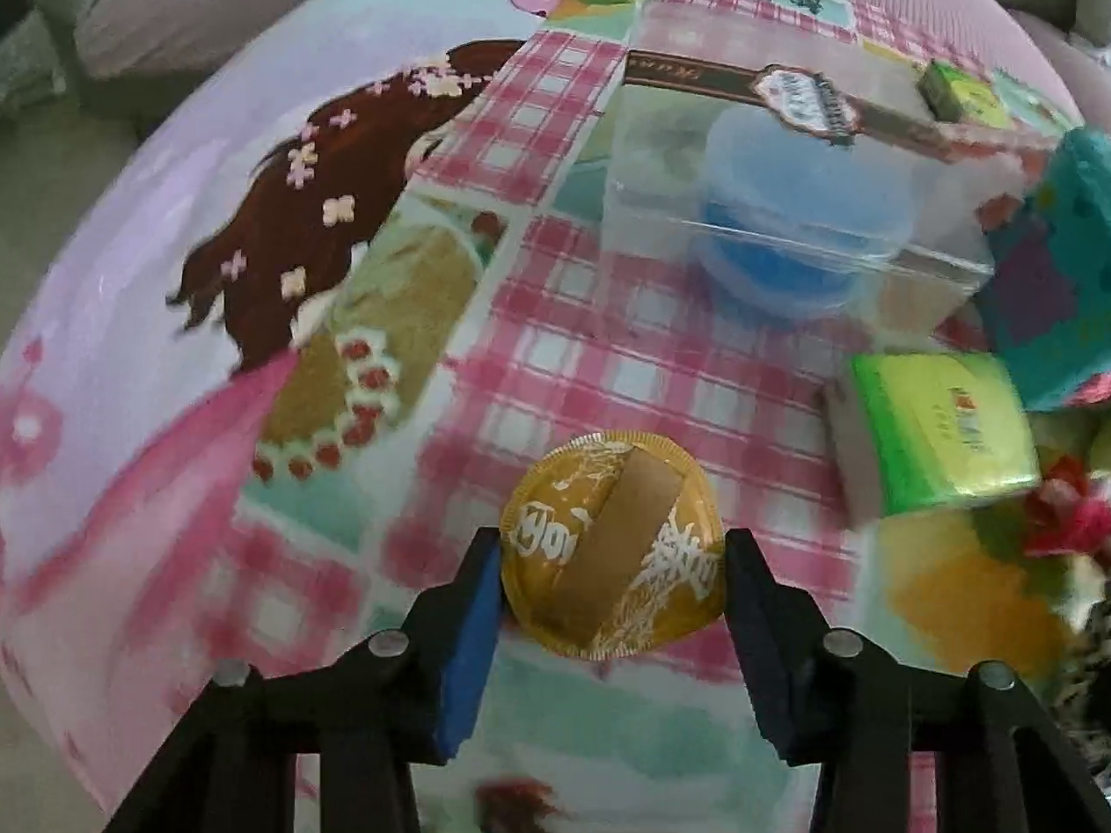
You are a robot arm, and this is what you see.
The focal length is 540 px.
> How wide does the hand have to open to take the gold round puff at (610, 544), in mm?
48mm
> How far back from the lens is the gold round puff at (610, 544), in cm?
11cm
